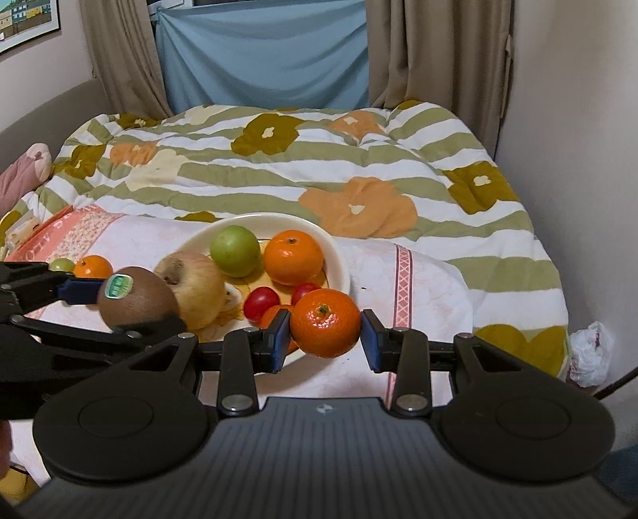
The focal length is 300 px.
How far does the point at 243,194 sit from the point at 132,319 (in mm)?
635

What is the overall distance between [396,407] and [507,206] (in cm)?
70.0

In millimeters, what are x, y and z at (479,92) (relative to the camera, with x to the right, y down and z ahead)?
(692, -683, 1058)

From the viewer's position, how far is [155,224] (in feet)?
1.31

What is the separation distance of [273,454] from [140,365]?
5.2cm

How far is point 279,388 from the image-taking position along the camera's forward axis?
0.22 meters

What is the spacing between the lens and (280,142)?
877mm

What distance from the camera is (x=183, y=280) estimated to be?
22.8 centimetres

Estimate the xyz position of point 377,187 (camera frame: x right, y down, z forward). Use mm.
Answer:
(134, -148, 726)

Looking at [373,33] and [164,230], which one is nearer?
[164,230]

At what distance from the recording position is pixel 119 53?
1064mm

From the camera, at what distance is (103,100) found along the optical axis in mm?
1215

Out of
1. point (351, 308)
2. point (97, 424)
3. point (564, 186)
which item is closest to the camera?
point (97, 424)

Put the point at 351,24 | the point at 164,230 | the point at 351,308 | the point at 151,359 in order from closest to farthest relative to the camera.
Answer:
the point at 151,359
the point at 351,308
the point at 164,230
the point at 351,24

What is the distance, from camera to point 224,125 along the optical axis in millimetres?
1048

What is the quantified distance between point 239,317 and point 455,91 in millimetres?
1276

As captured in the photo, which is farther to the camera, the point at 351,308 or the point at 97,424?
the point at 351,308

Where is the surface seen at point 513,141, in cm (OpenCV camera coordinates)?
(79.2, -44.0, 99.9)

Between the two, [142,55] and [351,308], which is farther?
[142,55]

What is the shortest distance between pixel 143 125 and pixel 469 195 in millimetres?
1542

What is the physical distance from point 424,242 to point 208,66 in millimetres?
1436

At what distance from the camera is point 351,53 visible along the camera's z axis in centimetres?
119.3

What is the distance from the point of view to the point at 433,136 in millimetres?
903
